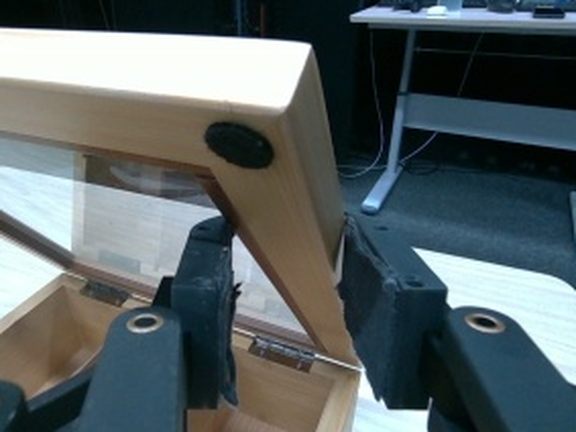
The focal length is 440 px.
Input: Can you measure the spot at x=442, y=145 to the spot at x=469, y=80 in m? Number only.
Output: 0.48
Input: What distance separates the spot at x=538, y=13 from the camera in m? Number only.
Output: 1.38
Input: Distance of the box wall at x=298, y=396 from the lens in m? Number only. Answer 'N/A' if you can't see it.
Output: 0.27
